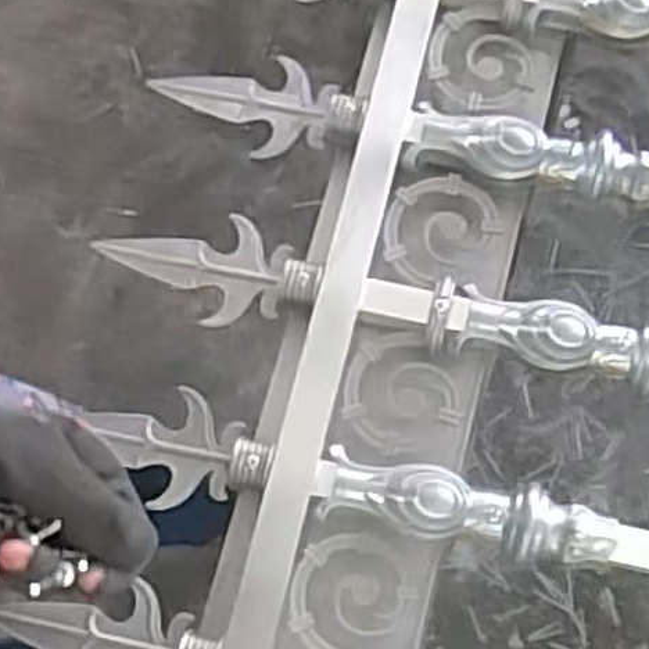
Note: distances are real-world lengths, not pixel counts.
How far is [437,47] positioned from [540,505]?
14.11 inches

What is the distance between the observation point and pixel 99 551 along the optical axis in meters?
0.43

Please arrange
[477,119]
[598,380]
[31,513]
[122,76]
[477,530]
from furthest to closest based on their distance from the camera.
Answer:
[122,76] → [598,380] → [477,119] → [477,530] → [31,513]

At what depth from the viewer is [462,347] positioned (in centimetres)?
70.1

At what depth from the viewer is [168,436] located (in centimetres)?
69.4

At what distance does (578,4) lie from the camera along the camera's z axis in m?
0.76

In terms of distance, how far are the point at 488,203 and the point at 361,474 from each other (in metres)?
0.22

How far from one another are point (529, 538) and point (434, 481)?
0.242 ft

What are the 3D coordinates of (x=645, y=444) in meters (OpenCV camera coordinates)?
(0.439, 0.163, 1.309)

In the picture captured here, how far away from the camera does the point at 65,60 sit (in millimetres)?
1563

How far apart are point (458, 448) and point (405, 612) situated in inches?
4.64

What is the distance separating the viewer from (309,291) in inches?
27.98

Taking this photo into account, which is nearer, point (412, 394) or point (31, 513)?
point (31, 513)

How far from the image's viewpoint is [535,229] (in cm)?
140.3

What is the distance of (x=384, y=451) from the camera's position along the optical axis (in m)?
0.68

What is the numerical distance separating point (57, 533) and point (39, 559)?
0.02 meters

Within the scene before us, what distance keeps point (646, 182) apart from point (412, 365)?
0.22 metres

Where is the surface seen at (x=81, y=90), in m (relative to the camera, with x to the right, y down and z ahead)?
(-0.349, -0.336, 1.548)

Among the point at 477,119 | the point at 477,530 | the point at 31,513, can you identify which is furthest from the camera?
the point at 477,119

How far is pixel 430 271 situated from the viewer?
0.73m

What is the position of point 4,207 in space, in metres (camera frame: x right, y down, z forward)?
(-0.451, -0.162, 1.510)

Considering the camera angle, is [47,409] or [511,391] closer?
[47,409]
